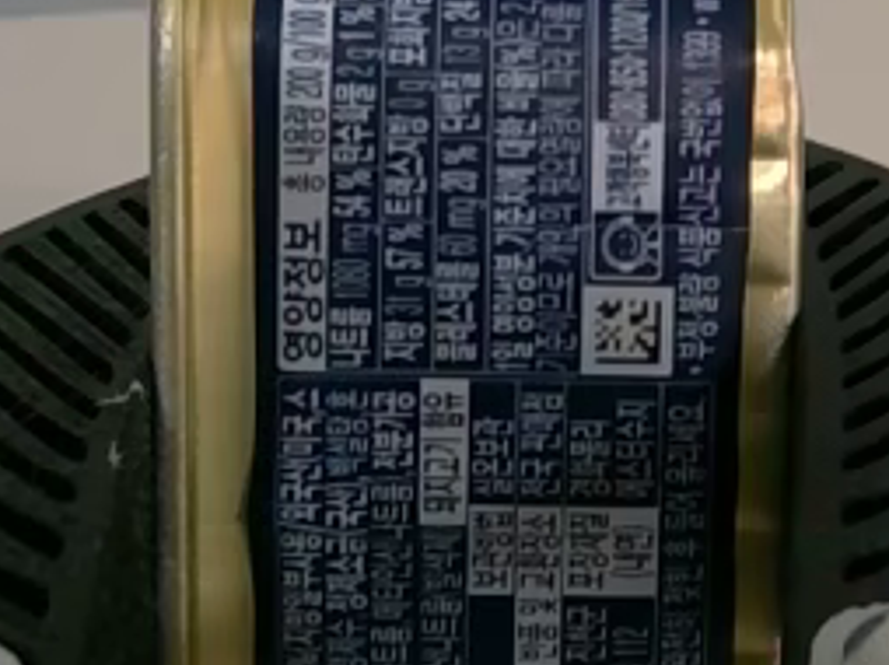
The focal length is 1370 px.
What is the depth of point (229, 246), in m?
0.098
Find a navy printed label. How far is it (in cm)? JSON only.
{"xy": [502, 75], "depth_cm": 9.9}
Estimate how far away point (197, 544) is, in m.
0.099
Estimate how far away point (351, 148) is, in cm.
9.8
